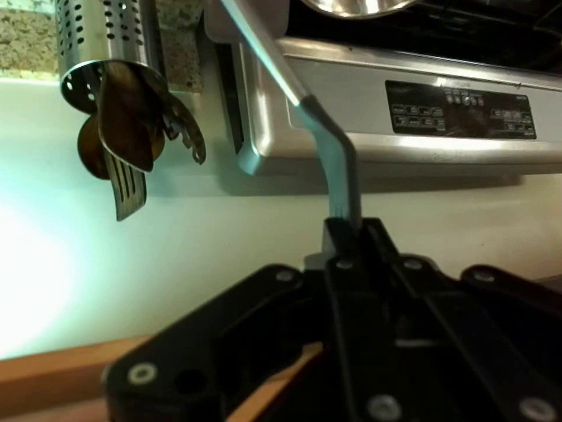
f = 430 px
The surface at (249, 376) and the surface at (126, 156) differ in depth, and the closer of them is the surface at (249, 376).
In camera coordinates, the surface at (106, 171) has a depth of 518 millimetres.
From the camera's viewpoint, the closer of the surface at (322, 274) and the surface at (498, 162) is the surface at (322, 274).
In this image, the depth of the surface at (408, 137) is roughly 613 millimetres.
